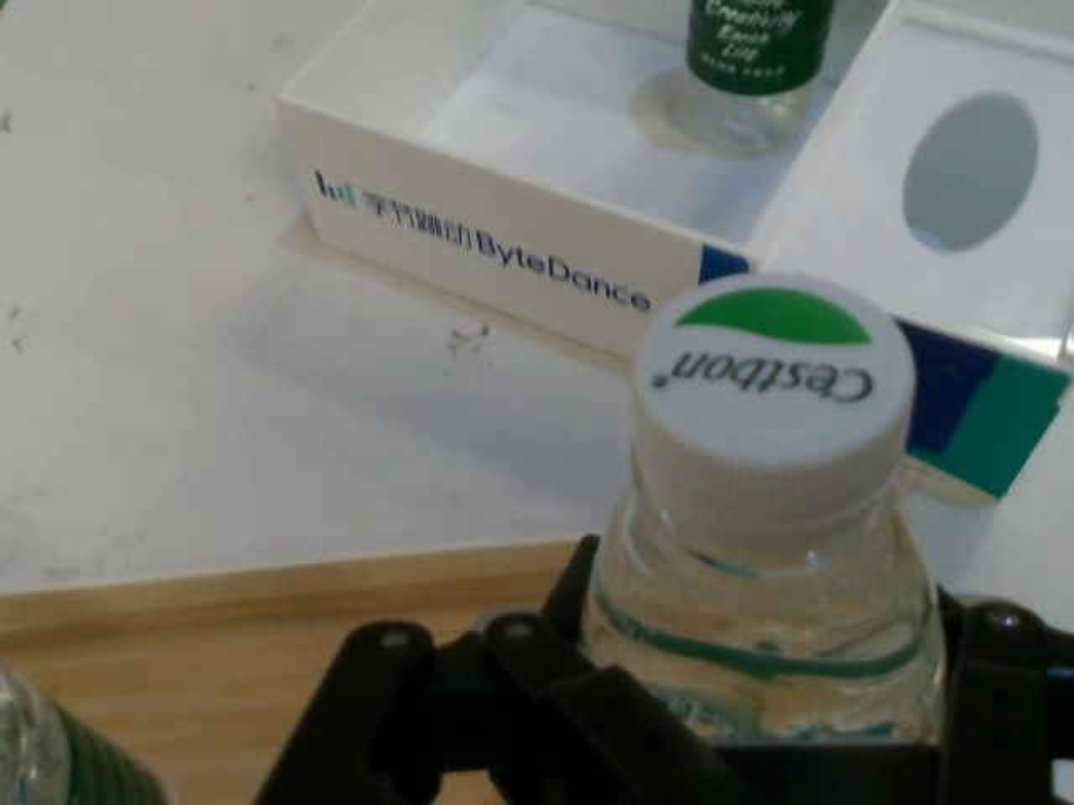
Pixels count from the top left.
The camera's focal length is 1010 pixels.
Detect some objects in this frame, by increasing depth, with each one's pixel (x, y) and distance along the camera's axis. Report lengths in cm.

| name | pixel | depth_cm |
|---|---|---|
| wooden board | [205, 680] | 34.0 |
| white cardboard box | [524, 160] | 48.1 |

